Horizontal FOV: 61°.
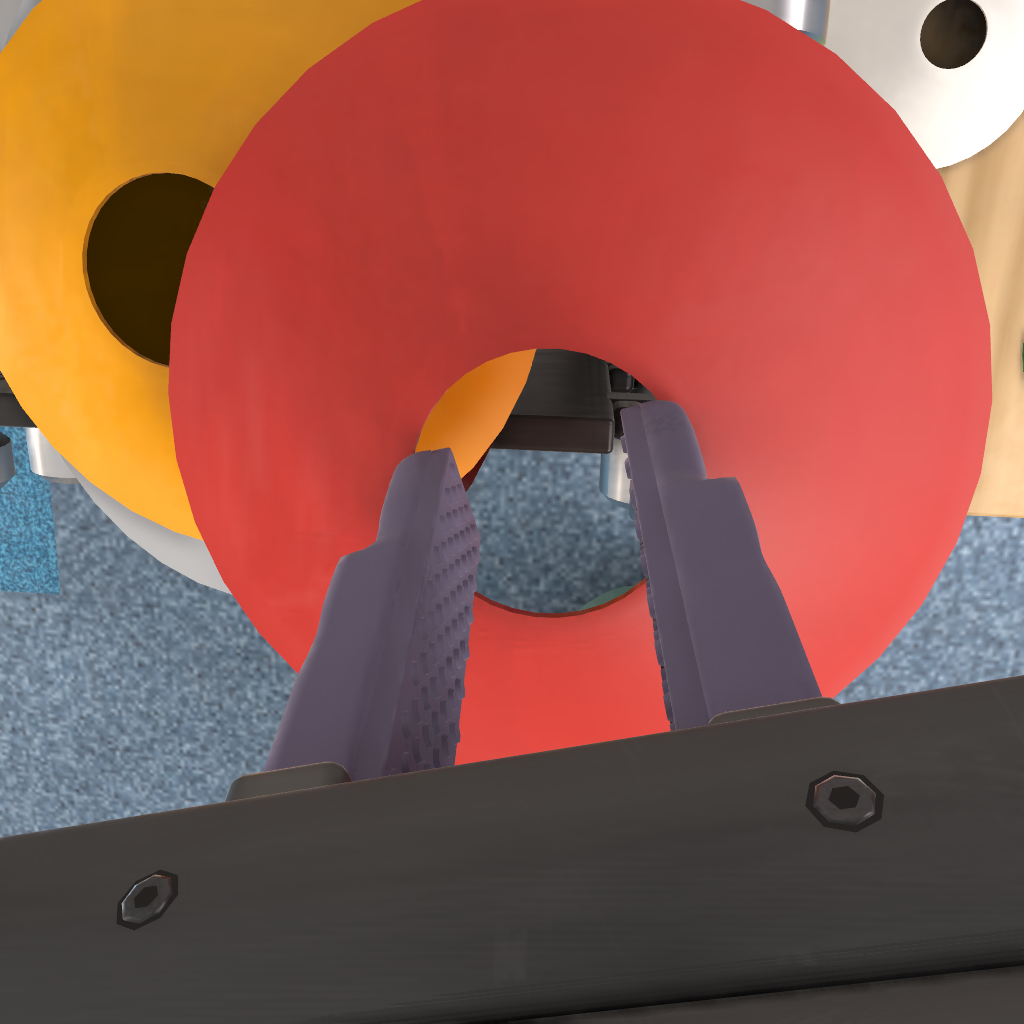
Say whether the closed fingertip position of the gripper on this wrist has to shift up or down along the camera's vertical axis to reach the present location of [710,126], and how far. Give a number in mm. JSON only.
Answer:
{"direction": "up", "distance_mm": 64}

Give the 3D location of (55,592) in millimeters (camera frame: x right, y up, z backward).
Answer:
(-865, -153, -1640)

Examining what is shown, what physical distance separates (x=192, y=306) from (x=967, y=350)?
6.57 inches

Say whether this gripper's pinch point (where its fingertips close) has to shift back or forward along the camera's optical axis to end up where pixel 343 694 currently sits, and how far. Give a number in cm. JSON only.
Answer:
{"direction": "back", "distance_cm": 5.4}

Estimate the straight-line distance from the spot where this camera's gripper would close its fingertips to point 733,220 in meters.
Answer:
0.056

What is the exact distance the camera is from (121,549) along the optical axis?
5.253ft

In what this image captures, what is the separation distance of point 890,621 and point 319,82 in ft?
0.561

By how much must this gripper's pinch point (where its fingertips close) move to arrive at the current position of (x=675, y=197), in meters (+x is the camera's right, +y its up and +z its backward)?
(0.022, 0.049, 0.001)

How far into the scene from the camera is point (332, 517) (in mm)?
168

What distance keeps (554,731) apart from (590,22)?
0.481 ft

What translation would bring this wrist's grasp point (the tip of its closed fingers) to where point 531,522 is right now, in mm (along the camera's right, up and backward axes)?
(28, -25, -1361)

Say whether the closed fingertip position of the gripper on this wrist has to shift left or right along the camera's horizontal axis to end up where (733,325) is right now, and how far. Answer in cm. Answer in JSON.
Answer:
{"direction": "right", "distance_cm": 3.2}

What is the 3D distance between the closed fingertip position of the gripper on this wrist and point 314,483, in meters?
0.047

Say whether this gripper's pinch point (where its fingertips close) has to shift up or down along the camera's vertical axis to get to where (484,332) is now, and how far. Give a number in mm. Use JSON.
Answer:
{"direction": "up", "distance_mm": 23}

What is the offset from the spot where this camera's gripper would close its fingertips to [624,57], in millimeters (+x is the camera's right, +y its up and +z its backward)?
(15, 79, -9)

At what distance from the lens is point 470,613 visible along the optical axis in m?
0.136

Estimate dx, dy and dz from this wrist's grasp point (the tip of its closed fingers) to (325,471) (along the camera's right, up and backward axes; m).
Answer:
(-0.042, 0.001, -0.012)

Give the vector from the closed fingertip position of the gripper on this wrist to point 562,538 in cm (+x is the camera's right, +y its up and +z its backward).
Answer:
(8.2, -5.3, -136.4)

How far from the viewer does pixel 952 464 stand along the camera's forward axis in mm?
185

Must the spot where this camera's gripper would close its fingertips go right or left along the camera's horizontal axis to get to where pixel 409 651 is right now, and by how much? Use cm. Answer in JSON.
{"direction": "left", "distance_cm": 1.9}
